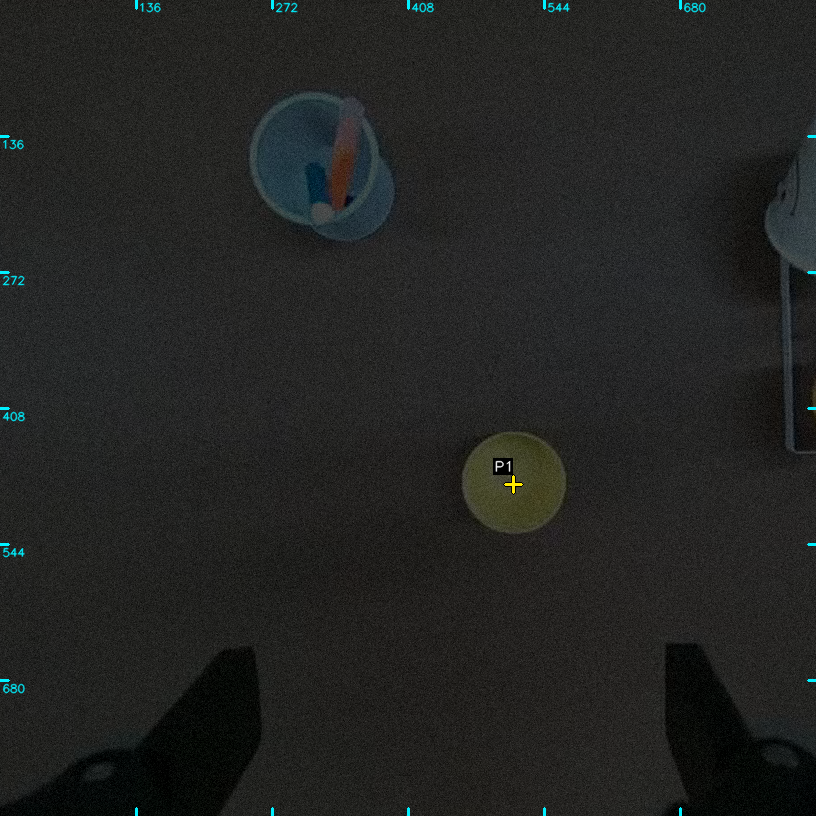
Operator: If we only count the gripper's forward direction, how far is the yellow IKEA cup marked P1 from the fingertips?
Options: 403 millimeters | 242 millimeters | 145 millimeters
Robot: 403 millimeters
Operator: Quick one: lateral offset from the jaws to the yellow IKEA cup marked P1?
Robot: 13 millimeters right
